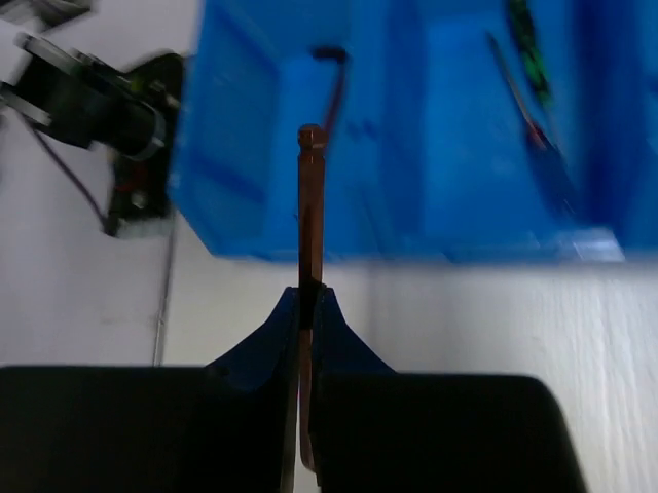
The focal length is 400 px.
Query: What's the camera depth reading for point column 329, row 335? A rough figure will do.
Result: 10 centimetres
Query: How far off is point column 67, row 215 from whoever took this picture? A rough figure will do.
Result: 53 centimetres
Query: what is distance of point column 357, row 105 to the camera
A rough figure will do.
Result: 24 centimetres
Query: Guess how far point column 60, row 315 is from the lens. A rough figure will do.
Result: 49 centimetres
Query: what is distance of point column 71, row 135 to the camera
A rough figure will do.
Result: 38 centimetres
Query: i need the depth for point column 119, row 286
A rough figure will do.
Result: 46 centimetres
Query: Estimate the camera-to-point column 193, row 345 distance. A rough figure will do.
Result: 40 centimetres
